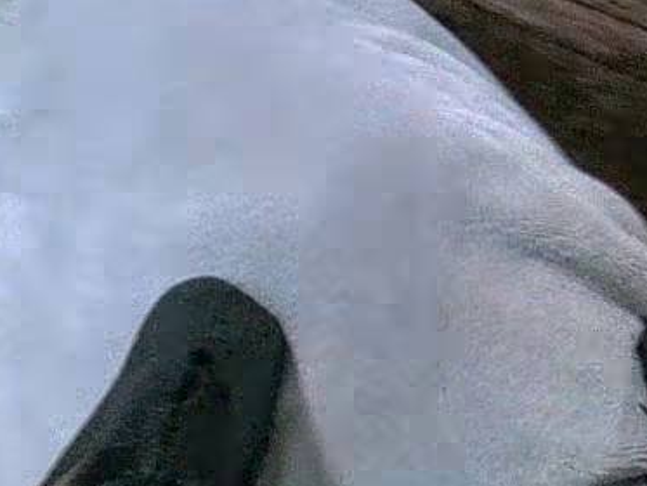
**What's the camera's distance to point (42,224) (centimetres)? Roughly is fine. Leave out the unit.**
14

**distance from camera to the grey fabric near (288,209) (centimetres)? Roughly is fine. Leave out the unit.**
10

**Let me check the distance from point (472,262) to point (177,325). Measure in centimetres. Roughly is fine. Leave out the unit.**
4

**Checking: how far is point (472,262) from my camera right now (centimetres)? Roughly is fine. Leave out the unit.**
9

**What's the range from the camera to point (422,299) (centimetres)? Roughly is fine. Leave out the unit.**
9

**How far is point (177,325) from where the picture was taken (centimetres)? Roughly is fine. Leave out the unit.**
8

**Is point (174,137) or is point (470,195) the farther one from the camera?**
point (174,137)

